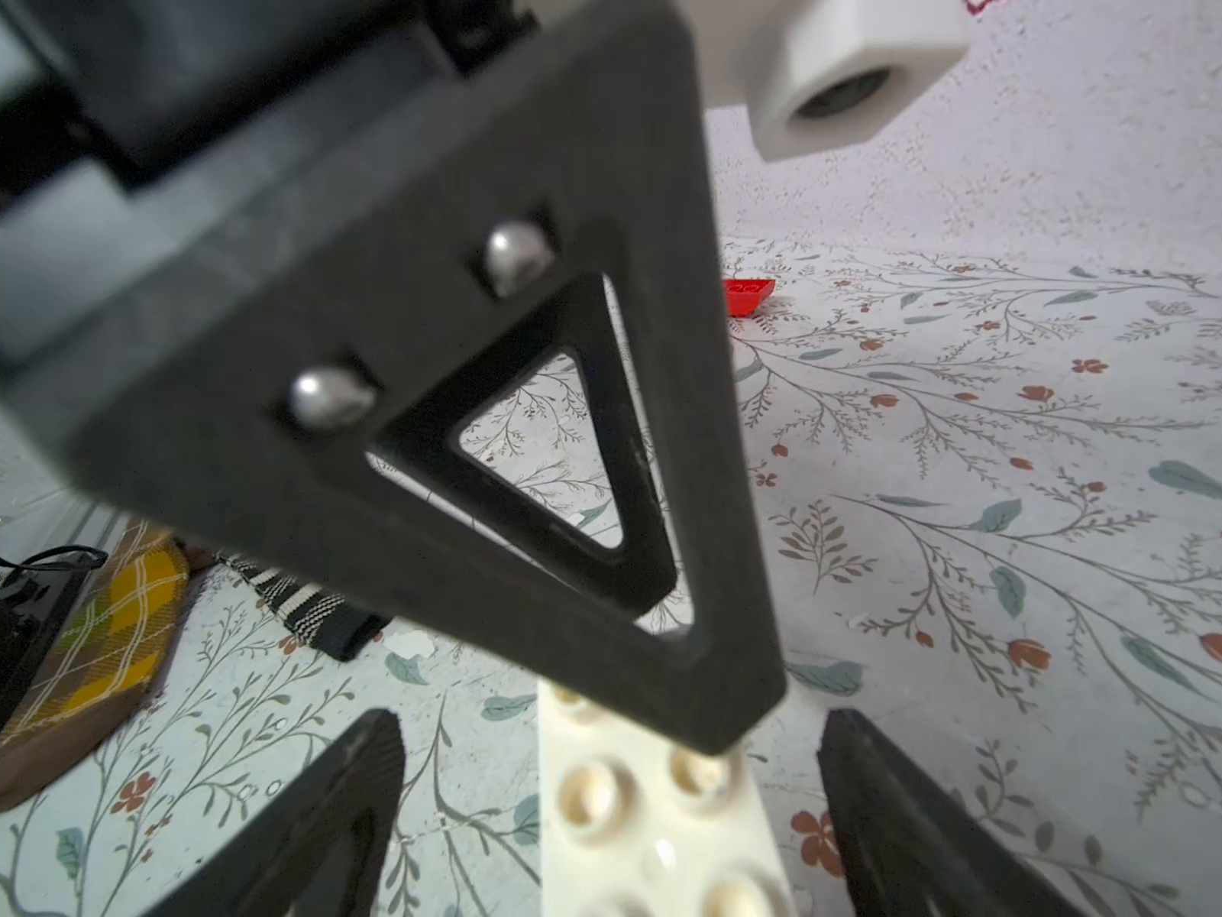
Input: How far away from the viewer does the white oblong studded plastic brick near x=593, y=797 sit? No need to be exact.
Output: Looks like 3 inches.
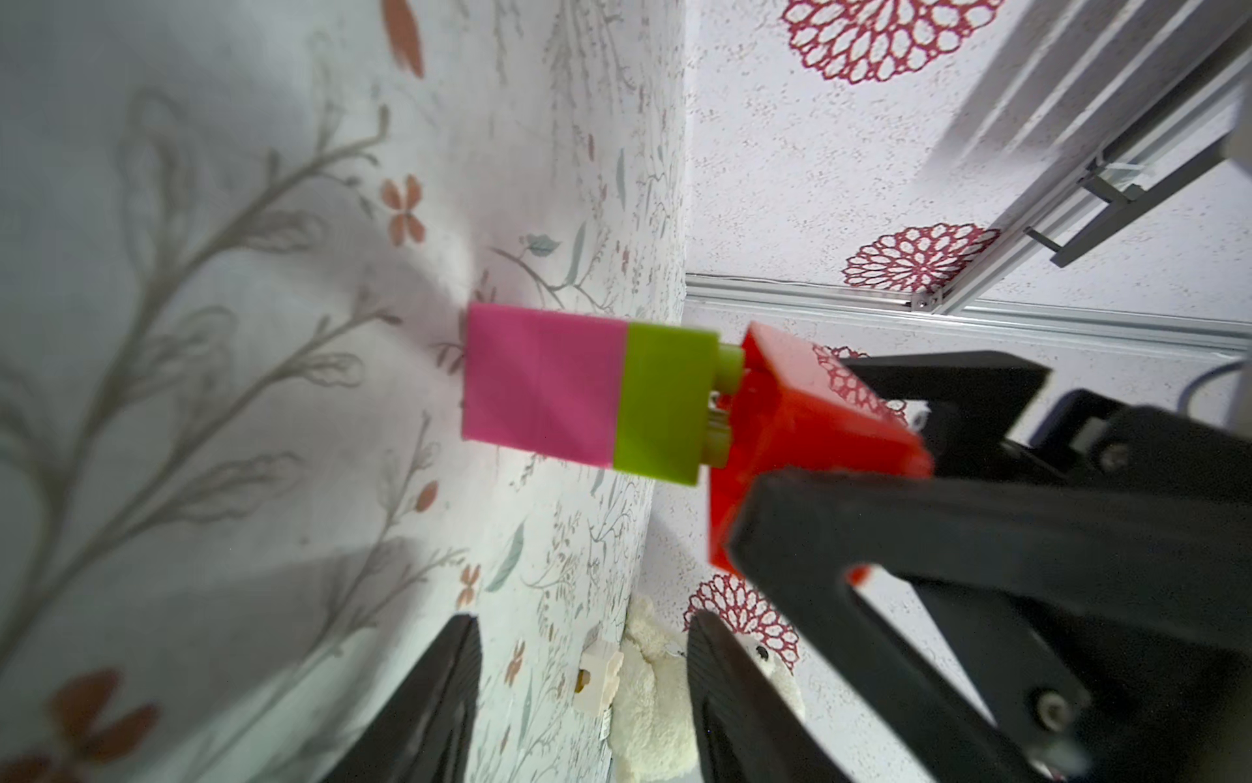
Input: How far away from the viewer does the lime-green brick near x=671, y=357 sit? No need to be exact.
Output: Looks like 3 inches.
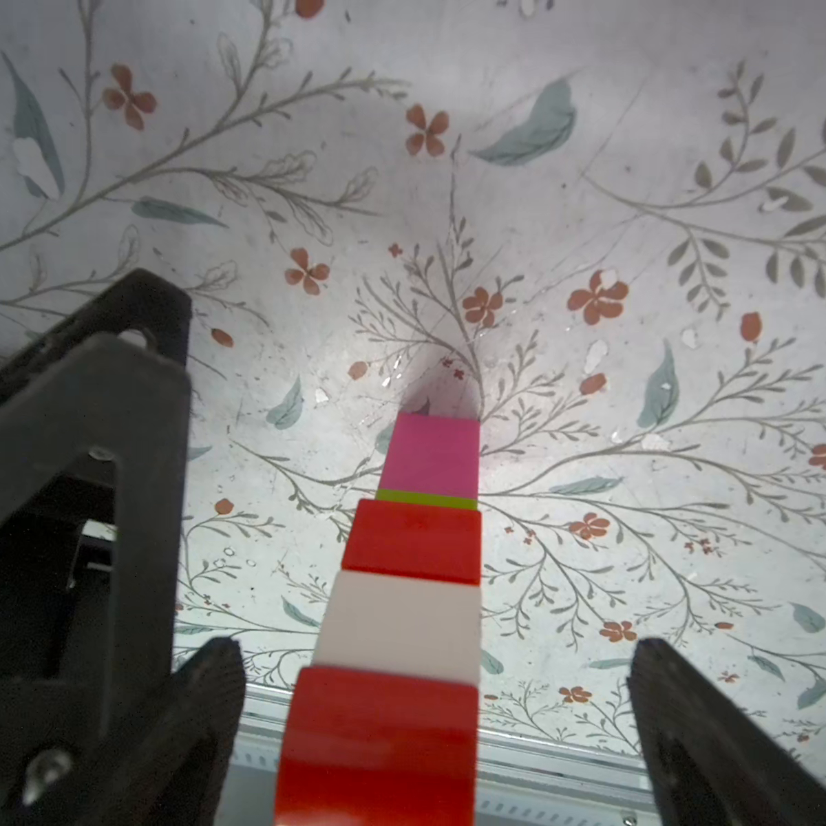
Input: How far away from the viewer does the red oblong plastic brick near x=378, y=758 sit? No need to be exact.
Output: Looks like 3 inches.
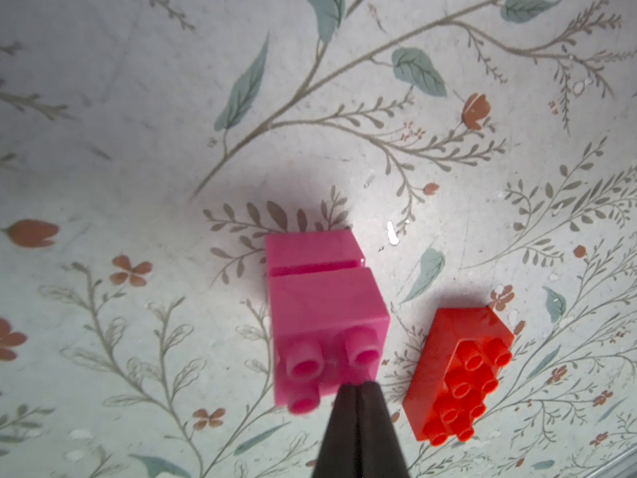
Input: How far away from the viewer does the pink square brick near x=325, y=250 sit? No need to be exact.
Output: Looks like 4 inches.
